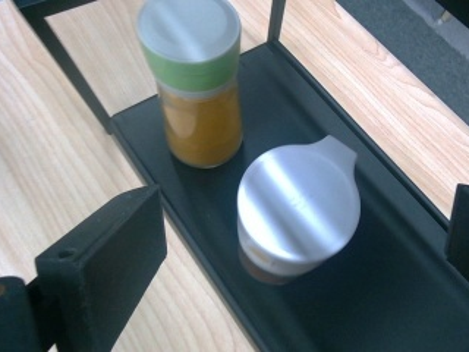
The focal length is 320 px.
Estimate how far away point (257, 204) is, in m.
0.201
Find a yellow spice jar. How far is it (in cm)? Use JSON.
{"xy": [195, 88], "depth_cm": 25.9}
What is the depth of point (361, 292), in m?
0.316
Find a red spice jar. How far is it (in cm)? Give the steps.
Position in the image: (298, 210)
Edges: (238, 214), (359, 205)
Apparent span = √((359 - 238)² + (214 - 205)²) = 121 px
Physical span ≈ 7.7 cm
Distance = focal length × physical span / apparent span = 320 × 7.7 / 121 = 20.4 cm
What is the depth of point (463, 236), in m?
0.090
